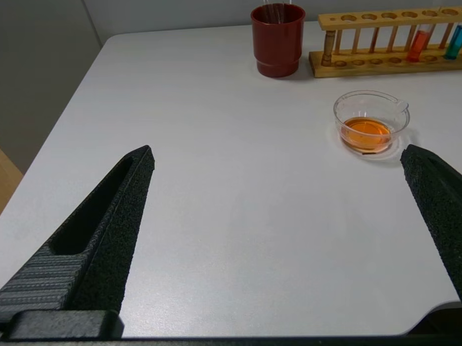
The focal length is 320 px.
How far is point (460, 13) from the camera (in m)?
0.44
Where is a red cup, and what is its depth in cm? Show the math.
Position in the image: (276, 36)
Endpoints: (253, 40), (301, 40)
Apparent size = 301 - 253 = 48 px
Real size ≈ 7.2 cm
Depth = focal length · real size / apparent size = 320 · 7.2 / 48 = 48.0 cm
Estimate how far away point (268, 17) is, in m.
0.50
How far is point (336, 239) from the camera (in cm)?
31.2
